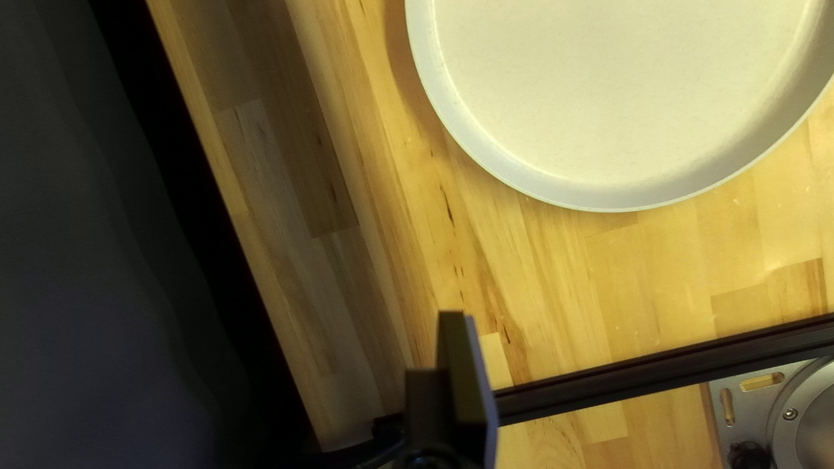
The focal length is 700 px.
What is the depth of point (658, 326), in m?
0.472
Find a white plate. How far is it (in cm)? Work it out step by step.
Pixel: (619, 70)
Endpoints: (426, 91), (822, 91)
Apparent size = 822 - 426 = 396 px
Physical size ~ 22.9 cm
Distance from the camera = focal length * physical size / apparent size = 700 * 22.9 / 396 = 40.5 cm
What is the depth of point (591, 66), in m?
0.415
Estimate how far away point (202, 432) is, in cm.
57.9
